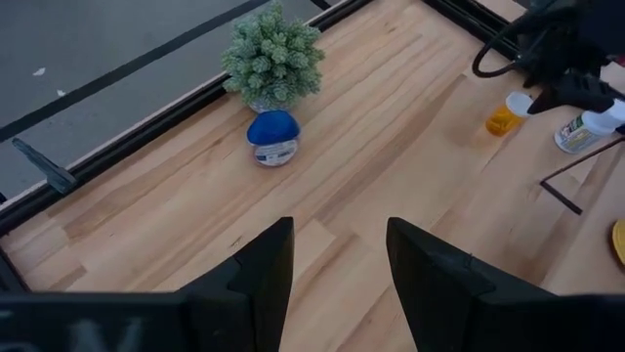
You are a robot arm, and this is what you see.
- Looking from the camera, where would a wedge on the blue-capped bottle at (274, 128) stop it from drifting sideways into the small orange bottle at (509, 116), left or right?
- Right
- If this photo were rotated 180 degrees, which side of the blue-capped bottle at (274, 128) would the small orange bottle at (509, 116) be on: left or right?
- Left
